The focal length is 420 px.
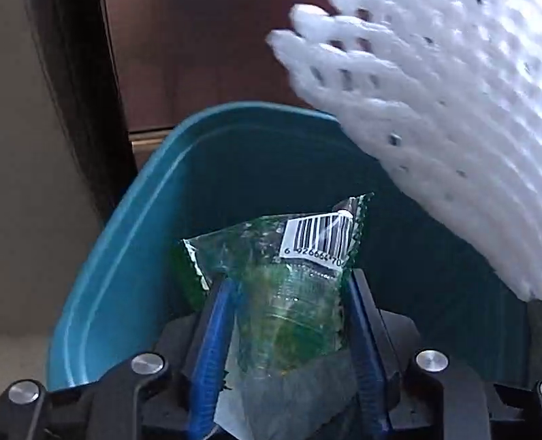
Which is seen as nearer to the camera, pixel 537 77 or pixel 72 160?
pixel 537 77

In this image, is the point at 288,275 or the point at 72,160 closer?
the point at 288,275

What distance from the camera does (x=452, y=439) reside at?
0.198 feet

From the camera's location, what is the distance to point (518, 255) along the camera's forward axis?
0.114 meters

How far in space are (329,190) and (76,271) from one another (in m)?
0.511

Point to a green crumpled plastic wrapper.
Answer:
(282, 283)

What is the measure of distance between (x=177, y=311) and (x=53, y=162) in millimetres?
273

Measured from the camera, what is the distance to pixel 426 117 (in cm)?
10.6

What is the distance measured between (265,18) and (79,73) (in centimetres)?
23.5

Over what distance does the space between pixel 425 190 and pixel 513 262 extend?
1.53 inches

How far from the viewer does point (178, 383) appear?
8.4 cm

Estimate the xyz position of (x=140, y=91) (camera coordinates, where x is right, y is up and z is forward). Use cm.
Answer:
(-16.7, 16.0, 49.7)

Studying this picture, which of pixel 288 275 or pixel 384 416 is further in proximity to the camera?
pixel 288 275

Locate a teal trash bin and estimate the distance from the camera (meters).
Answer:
[146,228], 0.209 meters

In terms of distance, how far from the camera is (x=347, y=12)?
0.110m

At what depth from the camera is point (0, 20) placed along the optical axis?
277 mm

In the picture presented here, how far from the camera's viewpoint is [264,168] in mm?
261

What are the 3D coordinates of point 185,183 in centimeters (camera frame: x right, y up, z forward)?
(-4.9, 2.0, 23.8)

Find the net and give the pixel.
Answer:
(459,79)

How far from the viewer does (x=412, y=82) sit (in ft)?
0.344
